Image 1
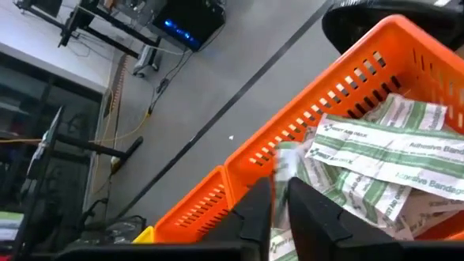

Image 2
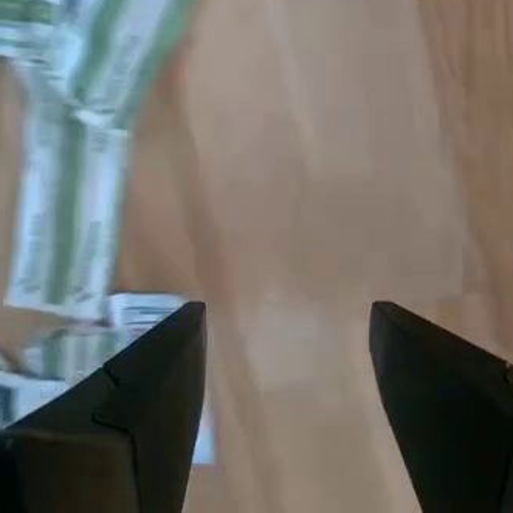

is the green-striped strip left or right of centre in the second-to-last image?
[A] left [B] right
B
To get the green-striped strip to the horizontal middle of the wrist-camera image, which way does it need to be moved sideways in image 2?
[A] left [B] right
B
